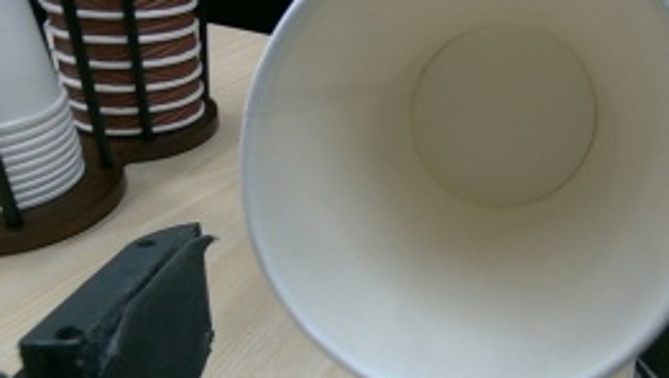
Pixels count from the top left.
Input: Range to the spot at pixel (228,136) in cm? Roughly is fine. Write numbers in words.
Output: thirty-eight centimetres
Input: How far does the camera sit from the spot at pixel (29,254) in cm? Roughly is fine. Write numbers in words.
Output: twenty-seven centimetres
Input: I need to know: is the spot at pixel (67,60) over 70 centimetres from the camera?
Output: no
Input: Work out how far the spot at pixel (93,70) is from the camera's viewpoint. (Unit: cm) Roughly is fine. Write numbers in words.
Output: thirty-three centimetres
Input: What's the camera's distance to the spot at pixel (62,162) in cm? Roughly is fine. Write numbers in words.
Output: twenty-nine centimetres
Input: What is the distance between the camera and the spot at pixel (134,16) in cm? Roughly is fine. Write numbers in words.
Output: thirty-one centimetres
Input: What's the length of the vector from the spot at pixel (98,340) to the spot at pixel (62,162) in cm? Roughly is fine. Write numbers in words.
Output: twenty-five centimetres
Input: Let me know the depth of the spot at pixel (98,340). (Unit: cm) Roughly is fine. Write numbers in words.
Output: seven centimetres
